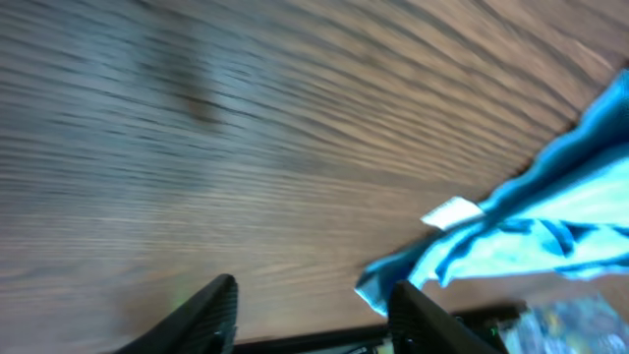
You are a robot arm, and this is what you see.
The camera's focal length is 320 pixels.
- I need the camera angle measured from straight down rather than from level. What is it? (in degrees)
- Around 54 deg
